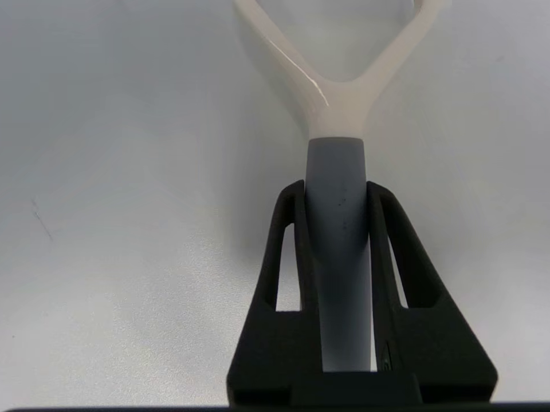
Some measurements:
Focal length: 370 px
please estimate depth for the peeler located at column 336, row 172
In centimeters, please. 10.8 centimeters
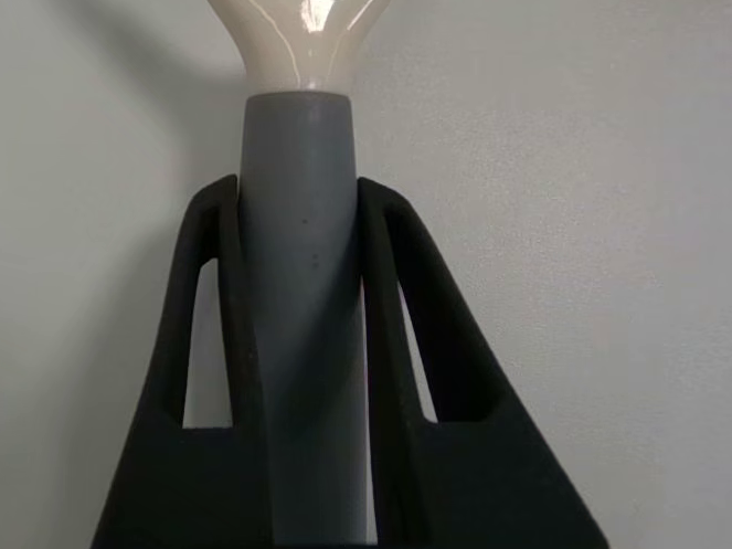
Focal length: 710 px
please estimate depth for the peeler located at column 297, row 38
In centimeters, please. 11.0 centimeters
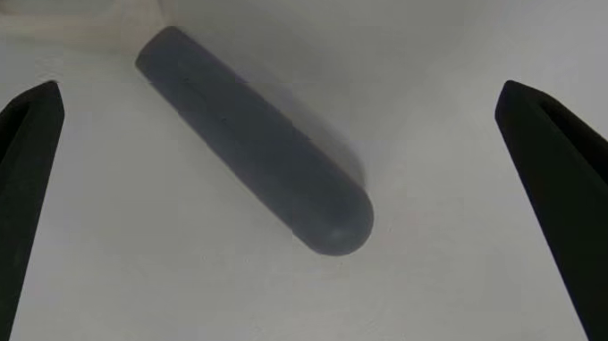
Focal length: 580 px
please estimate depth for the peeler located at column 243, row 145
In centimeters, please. 16.2 centimeters
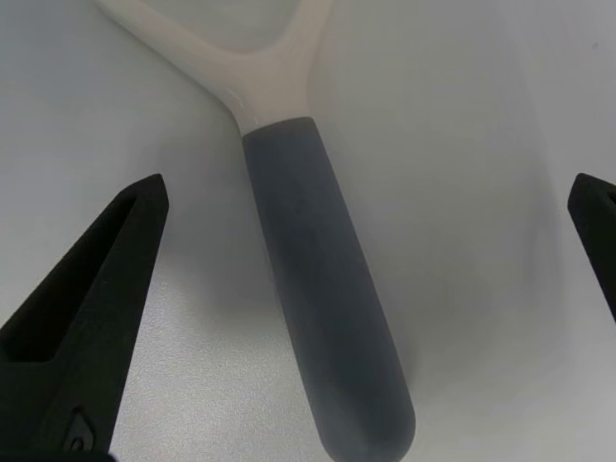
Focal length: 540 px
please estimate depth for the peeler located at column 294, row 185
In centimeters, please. 11.9 centimeters
